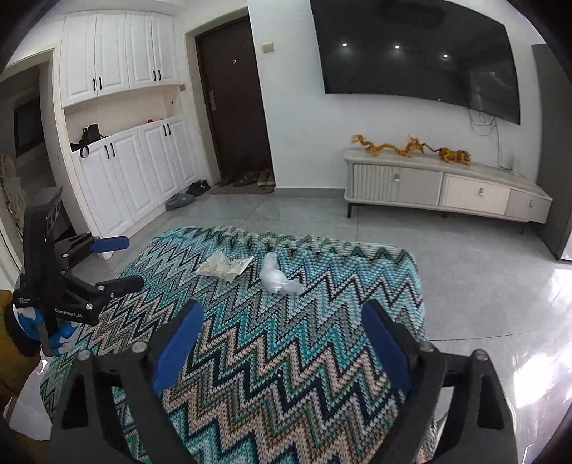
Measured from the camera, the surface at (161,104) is 6.2 feet away.
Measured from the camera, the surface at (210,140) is 7.6 feet away.
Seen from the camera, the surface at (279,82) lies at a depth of 4.2 feet.
